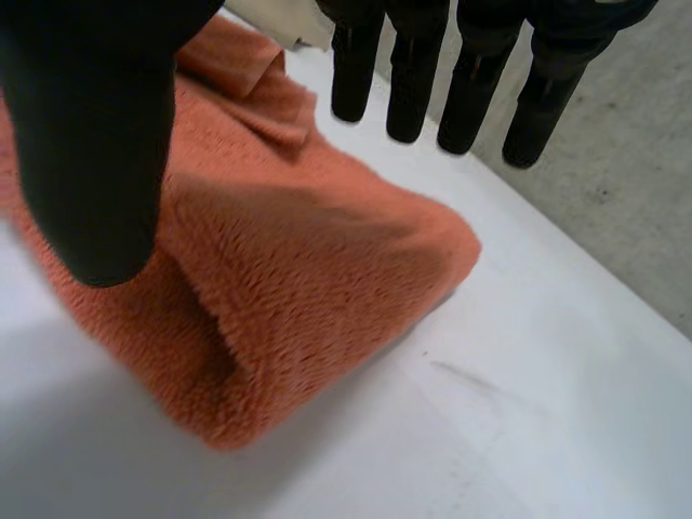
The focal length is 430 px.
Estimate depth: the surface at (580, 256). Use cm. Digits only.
57.4
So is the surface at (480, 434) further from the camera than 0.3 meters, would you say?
no
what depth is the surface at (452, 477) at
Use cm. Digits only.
16.6
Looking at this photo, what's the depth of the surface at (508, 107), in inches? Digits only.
25.8
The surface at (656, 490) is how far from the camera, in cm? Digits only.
23.8
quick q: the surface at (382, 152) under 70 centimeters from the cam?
yes
